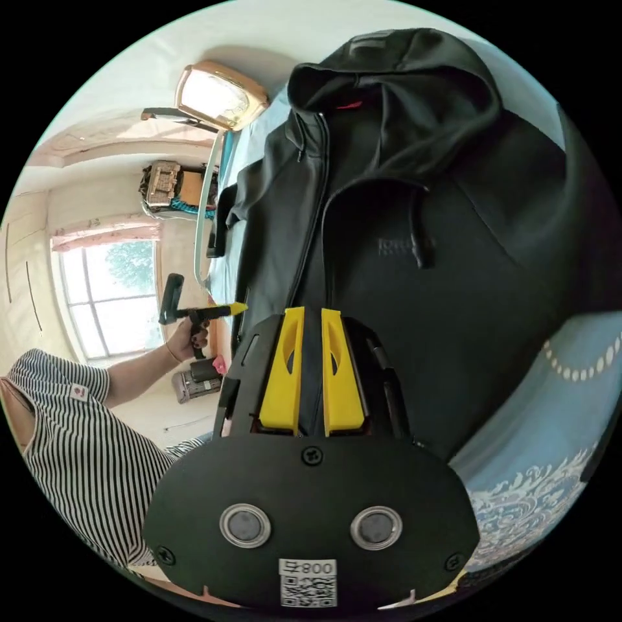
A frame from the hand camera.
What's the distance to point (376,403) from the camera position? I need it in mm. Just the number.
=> 65
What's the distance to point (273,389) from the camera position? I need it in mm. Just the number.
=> 70
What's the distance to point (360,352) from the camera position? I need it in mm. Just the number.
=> 87
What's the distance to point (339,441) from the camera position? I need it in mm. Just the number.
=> 48
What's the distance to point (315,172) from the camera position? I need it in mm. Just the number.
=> 218
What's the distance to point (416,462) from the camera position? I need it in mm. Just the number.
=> 39
